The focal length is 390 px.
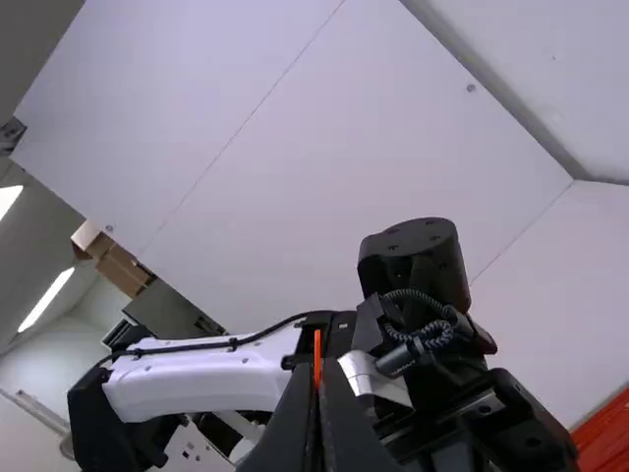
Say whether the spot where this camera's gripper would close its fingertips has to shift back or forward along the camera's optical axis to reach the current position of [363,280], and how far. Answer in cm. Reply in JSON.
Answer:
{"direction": "forward", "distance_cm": 17.0}

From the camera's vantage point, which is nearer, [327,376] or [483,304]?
[327,376]

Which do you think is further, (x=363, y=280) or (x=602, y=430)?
(x=602, y=430)

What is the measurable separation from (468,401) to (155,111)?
2.623 ft

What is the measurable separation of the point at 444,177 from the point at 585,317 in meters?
0.38

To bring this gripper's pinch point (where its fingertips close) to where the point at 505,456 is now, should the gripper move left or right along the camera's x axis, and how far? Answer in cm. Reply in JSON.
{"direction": "right", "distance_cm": 9.7}

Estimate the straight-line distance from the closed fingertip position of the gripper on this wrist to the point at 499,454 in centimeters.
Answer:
15.3

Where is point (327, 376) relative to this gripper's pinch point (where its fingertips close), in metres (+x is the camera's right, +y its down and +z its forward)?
(0.002, -0.006, -0.013)

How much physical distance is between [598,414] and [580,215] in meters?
0.41

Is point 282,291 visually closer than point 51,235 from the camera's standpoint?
Yes

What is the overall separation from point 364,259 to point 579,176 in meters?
0.79

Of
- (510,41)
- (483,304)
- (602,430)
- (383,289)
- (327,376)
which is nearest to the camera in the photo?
(327,376)

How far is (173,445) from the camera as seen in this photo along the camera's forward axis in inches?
15.48

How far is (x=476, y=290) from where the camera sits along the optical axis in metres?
0.83

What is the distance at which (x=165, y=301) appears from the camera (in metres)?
1.78

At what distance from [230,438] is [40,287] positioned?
11.780 feet

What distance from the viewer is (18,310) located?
3.88 meters

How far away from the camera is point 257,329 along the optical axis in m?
0.90

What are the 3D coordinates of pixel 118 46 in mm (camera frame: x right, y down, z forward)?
(-394, -387, 762)

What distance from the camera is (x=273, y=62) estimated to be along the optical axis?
30.24 inches

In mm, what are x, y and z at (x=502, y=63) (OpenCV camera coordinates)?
(354, -335, 723)

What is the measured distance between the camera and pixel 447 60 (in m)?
0.77

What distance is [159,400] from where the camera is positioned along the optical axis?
334 millimetres

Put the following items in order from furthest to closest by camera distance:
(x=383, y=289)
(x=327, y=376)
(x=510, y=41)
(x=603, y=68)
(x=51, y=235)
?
(x=51, y=235) > (x=510, y=41) > (x=603, y=68) > (x=383, y=289) > (x=327, y=376)

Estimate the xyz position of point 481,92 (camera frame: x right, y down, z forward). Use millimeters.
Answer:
(339, -302, 784)

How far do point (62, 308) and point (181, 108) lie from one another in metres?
4.91

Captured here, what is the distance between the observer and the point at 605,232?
64.8 cm
